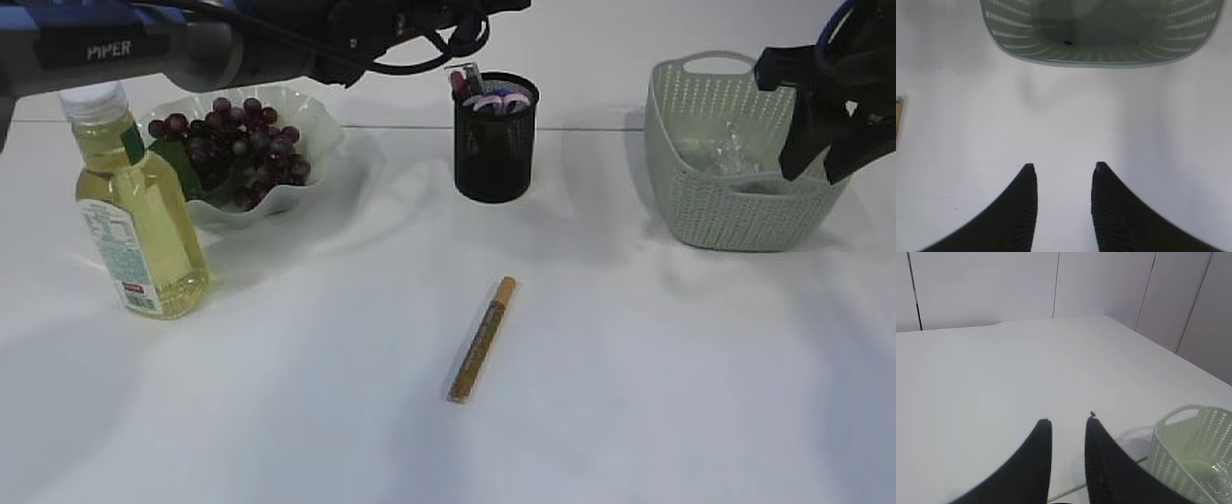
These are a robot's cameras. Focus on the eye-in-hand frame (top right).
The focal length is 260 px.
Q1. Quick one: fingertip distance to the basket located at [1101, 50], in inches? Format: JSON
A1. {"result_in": 5.9}

